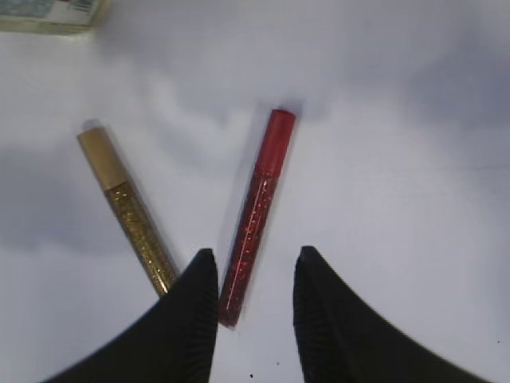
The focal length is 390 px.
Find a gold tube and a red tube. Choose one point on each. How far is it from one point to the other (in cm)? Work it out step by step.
Gold tube: pixel (128, 209), depth ~ 21.6 cm
Red tube: pixel (257, 212), depth ~ 20.4 cm
Gap in the image plane ~ 7.1 cm
Depth gap = 21.6 - 20.4 = 1.2 cm
Distance = sqrt(gap in the image plane**2 + depth gap**2) = sqrt(7.1**2 + 1.2**2) = 7.2 cm
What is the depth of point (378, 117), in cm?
19.3
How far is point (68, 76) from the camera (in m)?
0.213
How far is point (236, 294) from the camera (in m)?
0.221
